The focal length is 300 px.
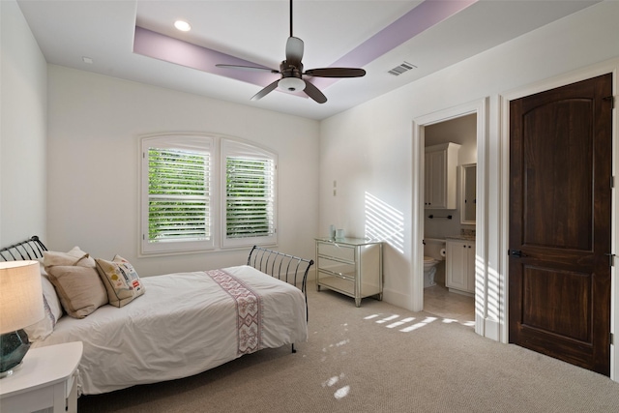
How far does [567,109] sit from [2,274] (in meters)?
3.94

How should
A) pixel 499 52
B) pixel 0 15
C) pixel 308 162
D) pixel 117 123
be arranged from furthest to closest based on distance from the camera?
pixel 308 162
pixel 117 123
pixel 499 52
pixel 0 15

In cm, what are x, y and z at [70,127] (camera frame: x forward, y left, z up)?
(346, 278, 92)

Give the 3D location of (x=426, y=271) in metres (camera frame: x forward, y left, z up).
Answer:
(5.04, -1.97, -1.10)

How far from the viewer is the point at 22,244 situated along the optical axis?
2.46 metres

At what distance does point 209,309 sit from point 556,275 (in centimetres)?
300

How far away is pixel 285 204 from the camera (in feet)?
16.9

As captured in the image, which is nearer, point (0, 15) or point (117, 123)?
point (0, 15)

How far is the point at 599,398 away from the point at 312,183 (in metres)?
4.32

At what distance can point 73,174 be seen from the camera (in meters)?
3.50

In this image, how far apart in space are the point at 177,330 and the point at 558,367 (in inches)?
123

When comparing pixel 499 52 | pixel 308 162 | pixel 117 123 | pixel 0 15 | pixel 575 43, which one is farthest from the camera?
pixel 308 162

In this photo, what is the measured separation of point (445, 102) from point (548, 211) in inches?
63.0

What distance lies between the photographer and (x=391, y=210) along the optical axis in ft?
13.7

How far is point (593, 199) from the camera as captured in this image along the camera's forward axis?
2436 mm

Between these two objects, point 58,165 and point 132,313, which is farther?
point 58,165

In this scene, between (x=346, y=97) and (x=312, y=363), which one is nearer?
(x=312, y=363)

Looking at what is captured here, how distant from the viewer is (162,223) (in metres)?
4.04

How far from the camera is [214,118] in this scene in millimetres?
4434

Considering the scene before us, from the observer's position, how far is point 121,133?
3.77 meters

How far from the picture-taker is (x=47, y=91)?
3.33m

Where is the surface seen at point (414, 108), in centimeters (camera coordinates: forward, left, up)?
(384, -135, 126)

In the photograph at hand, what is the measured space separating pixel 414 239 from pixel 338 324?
1438 mm
